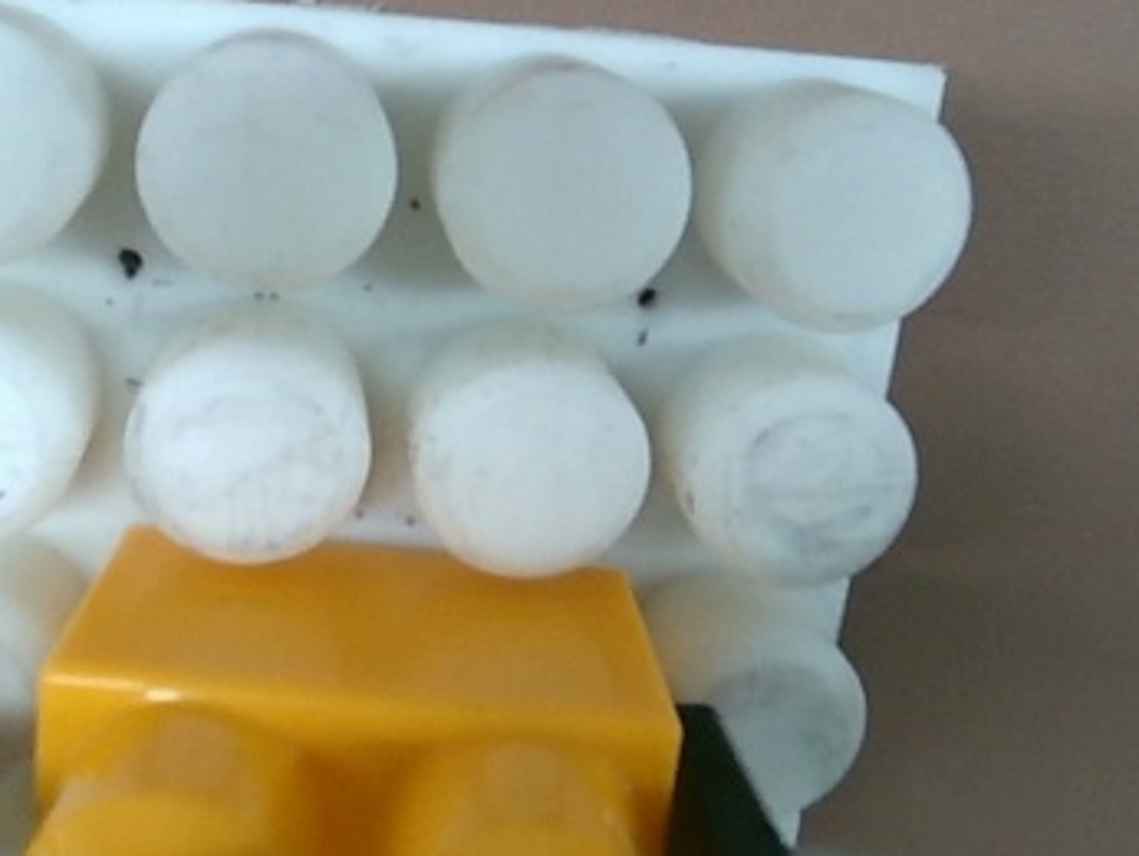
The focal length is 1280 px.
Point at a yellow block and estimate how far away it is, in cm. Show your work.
Pixel: (353, 791)
Opposite edges: (36, 779), (674, 801)
Apparent size = sqrt((674 - 36)^2 + (801 - 779)^2) = 638 px
True size ≈ 6.4 cm
Depth = focal length * true size / apparent size = 1280 * 6.4 / 638 = 12.8 cm
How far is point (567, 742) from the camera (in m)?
0.125
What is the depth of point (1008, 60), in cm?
16.0
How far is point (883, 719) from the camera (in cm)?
18.3
